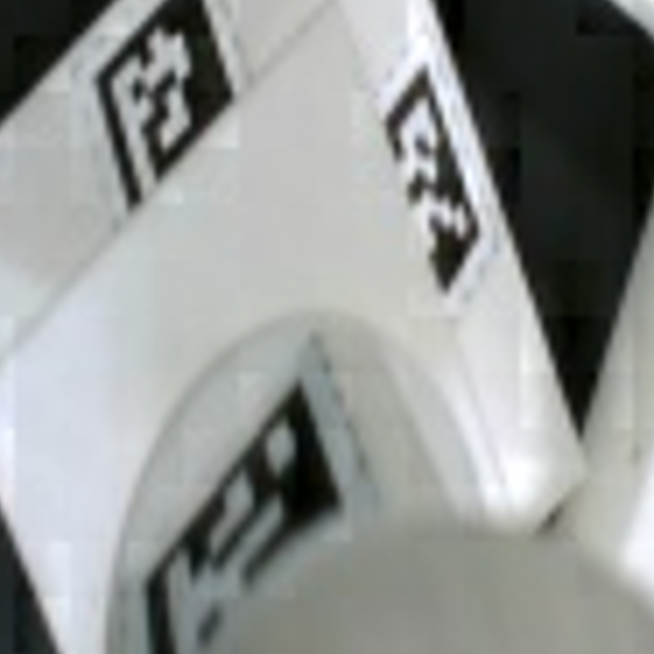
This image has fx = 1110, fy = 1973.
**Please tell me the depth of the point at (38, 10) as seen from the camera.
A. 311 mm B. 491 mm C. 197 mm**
C

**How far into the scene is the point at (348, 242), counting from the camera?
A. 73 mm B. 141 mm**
B

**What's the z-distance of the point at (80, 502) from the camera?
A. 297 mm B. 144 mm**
B

